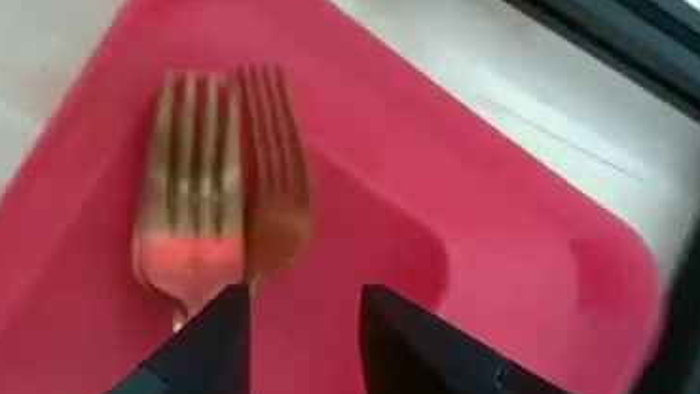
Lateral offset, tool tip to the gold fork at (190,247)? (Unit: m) Left 0.028 metres
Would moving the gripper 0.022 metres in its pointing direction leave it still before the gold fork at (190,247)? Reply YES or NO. YES
